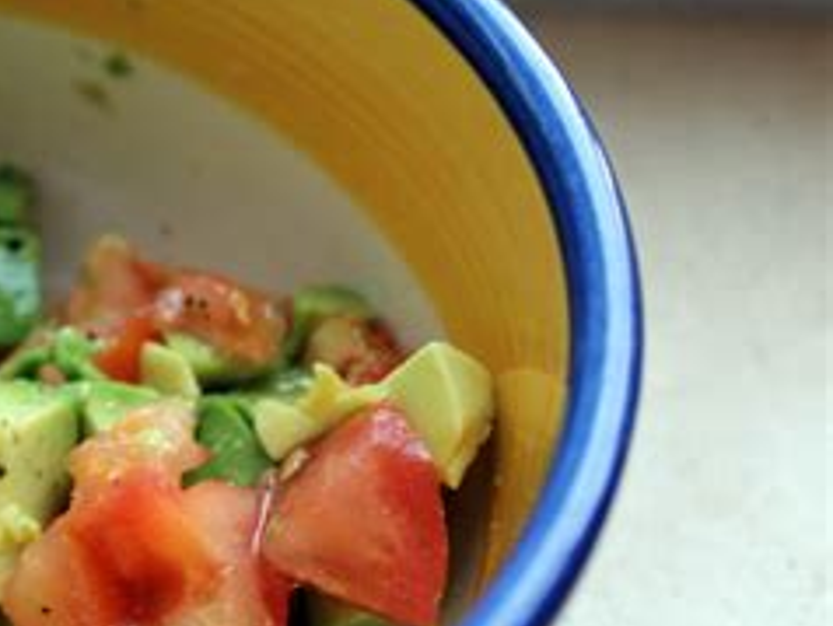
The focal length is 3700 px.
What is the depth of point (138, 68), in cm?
38.3
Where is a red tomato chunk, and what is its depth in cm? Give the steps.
Pixel: (365, 519)
Endpoints: (341, 424), (393, 620)
Apparent size = sqrt((393 - 341)**2 + (620 - 424)**2) = 203 px
Real size ~ 1.8 cm
Depth = focal length * real size / apparent size = 3700 * 1.8 / 203 = 32.8 cm
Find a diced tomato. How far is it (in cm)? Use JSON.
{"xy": [141, 571], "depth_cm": 33.6}
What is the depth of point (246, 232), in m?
0.380
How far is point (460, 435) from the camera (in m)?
0.331
